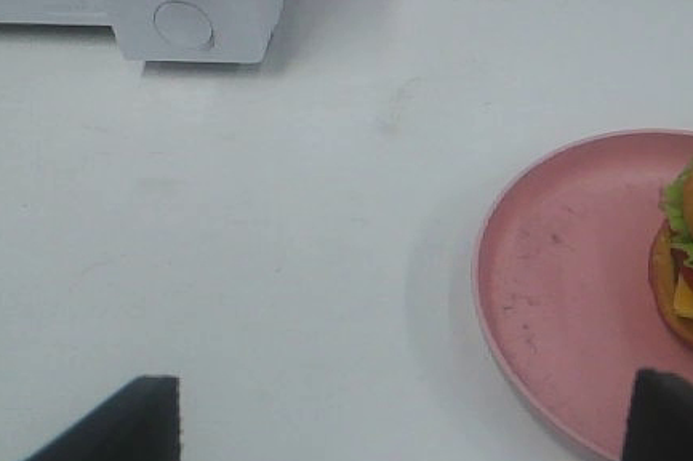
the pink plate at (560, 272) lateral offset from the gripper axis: Right by 9.0 cm.
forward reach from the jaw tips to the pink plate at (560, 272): 28.1 cm.
